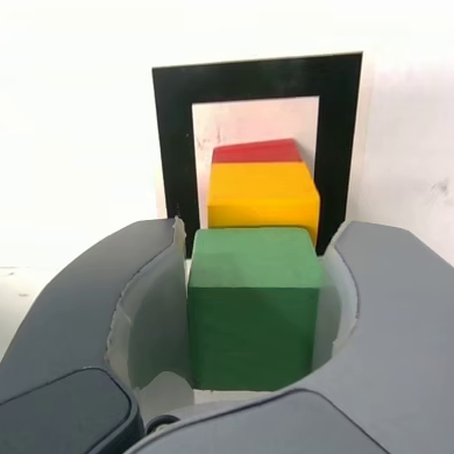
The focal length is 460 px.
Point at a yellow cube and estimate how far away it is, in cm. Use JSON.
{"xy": [252, 194], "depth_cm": 16.5}
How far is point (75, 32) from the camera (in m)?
0.213
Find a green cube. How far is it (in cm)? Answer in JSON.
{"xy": [232, 327], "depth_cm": 12.9}
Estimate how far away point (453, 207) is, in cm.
23.8
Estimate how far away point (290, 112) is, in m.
0.221
